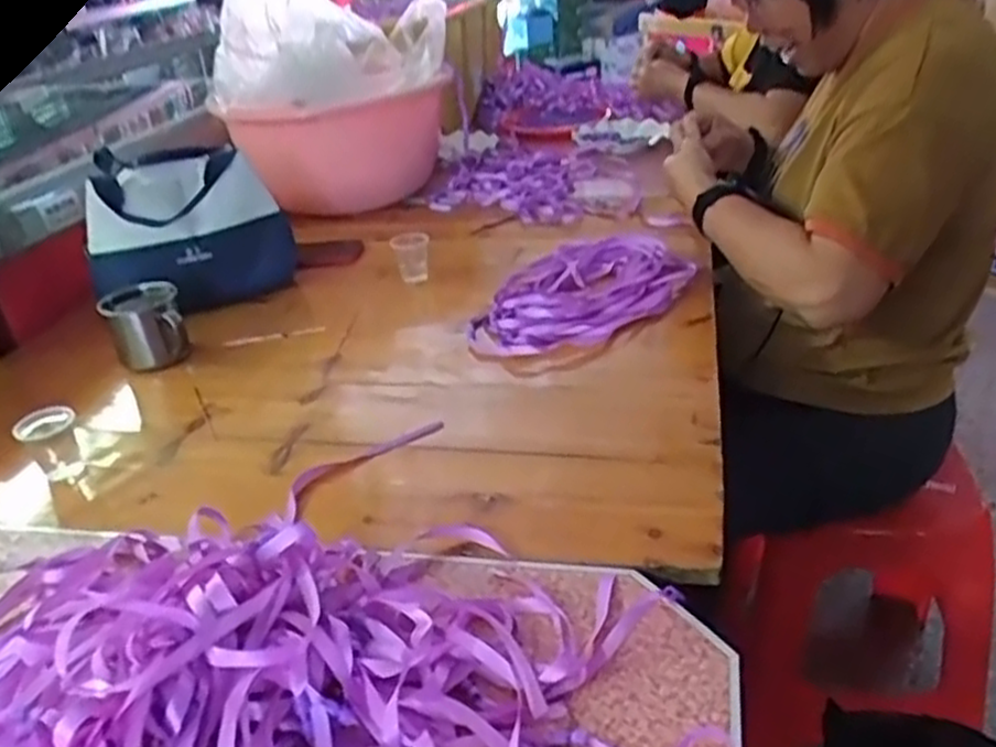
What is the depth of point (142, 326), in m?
0.924
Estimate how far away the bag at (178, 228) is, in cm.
110.2
